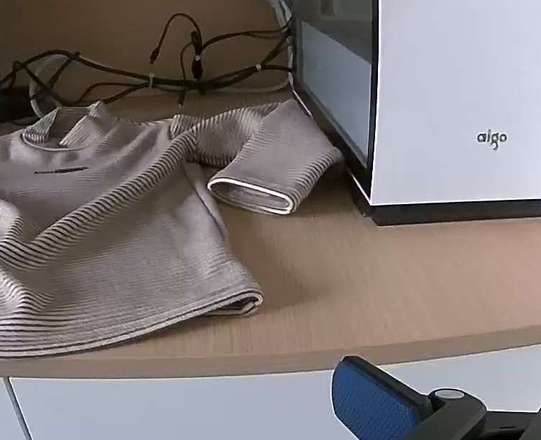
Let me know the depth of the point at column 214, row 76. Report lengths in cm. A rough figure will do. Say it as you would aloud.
seventy-four centimetres
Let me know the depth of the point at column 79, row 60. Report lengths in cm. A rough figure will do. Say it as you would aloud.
sixty-four centimetres
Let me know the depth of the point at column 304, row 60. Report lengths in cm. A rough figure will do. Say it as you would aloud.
sixty-six centimetres
